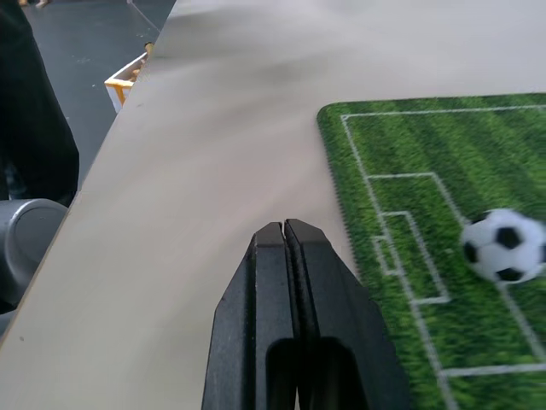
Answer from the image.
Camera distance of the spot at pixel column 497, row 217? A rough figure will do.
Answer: Roughly 104 millimeters
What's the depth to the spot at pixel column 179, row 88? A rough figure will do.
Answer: Roughly 203 millimeters
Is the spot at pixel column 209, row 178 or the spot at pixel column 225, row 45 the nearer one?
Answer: The spot at pixel column 209, row 178
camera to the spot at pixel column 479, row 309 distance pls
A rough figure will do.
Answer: Roughly 102 millimeters
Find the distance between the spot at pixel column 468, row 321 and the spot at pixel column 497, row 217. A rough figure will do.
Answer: Roughly 33 millimeters
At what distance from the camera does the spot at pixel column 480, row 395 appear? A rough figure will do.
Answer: Roughly 87 millimeters
